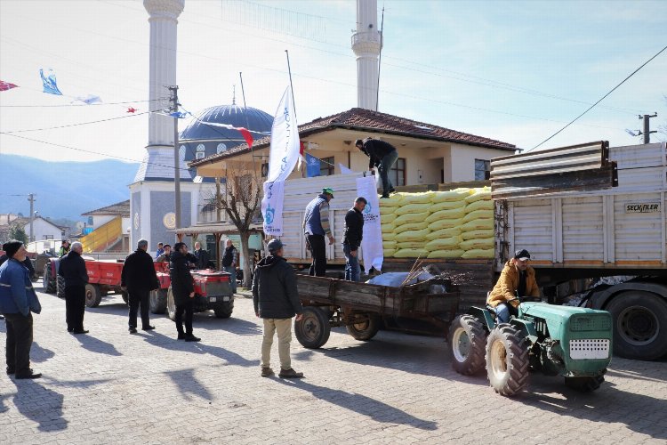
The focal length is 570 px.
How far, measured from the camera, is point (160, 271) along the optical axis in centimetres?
1536

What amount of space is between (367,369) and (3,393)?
4.59 meters

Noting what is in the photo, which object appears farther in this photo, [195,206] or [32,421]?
[195,206]

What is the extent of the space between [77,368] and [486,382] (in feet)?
18.8

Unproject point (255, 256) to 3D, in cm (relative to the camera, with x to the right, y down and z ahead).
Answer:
(-298, 131, 2188)

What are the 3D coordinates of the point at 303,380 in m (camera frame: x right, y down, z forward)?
(-0.38, 2.03, 7.35)

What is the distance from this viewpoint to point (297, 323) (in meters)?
9.77

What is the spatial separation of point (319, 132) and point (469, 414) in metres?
14.8

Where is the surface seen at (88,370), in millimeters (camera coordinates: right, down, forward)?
(-3443, 2081, 8023)

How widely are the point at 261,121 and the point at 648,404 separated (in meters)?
52.2

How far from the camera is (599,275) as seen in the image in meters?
9.29

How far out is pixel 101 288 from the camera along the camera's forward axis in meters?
16.6

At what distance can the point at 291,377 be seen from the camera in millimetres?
7457

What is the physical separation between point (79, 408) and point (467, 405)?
13.8ft

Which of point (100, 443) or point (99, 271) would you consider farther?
point (99, 271)

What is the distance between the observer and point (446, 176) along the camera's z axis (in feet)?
74.4

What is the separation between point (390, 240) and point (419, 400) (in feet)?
18.4

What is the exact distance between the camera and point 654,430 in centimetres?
536

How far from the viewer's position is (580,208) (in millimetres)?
9250

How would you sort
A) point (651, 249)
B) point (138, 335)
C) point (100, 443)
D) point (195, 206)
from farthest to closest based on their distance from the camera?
1. point (195, 206)
2. point (138, 335)
3. point (651, 249)
4. point (100, 443)

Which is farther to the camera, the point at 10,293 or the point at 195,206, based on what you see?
the point at 195,206

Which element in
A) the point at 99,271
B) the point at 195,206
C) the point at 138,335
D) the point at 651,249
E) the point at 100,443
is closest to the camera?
the point at 100,443

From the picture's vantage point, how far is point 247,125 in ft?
179
